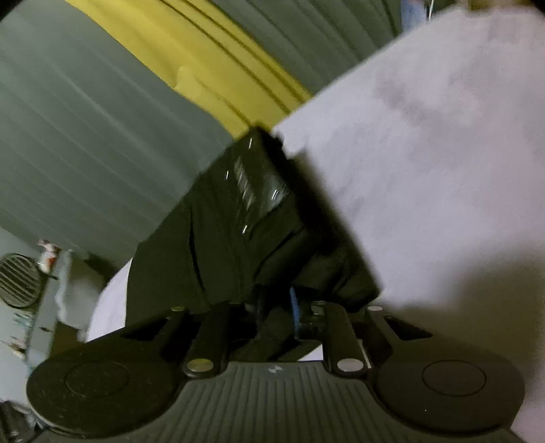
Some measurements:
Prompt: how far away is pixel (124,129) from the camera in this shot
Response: 92.4 cm.

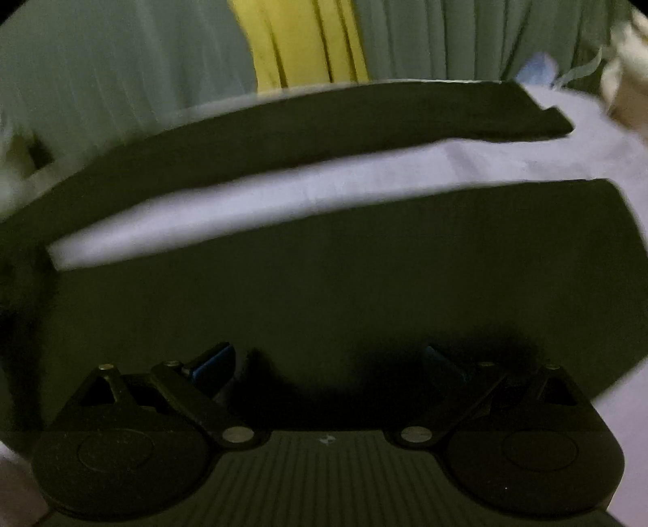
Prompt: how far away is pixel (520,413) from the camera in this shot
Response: 5.7 cm.

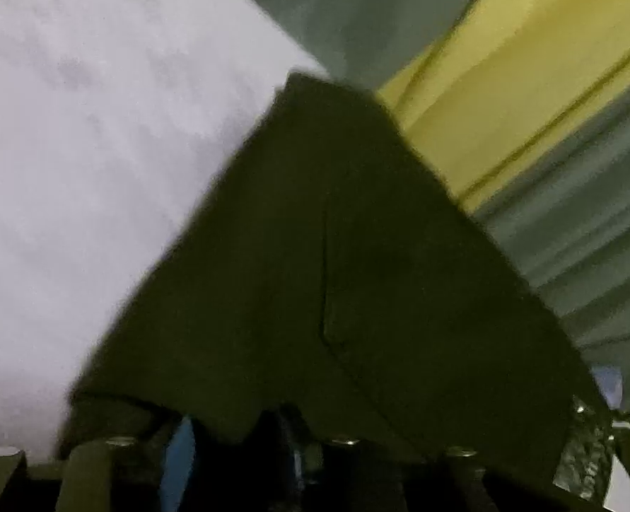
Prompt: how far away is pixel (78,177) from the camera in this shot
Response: 22.9 cm.

